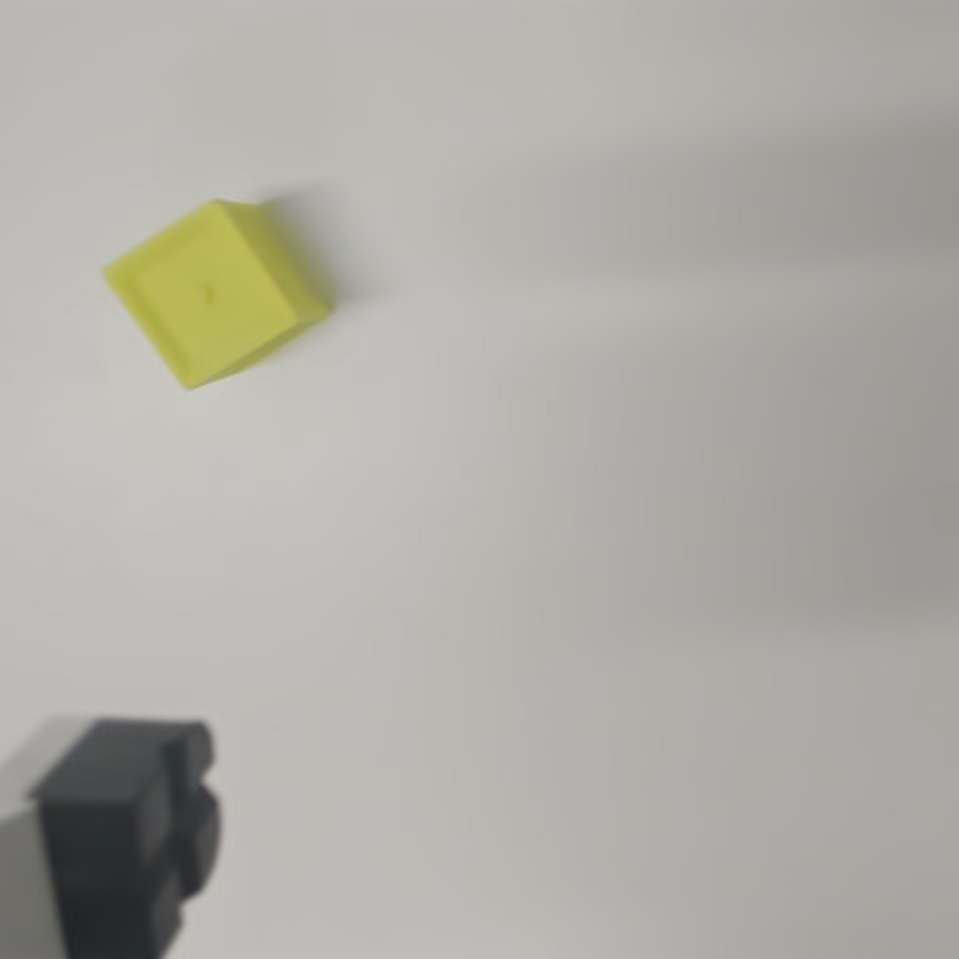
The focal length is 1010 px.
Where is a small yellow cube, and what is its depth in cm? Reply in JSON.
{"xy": [216, 292], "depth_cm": 39.5}
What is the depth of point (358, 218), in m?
0.438
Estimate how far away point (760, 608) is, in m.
0.481
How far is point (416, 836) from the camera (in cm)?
50.2
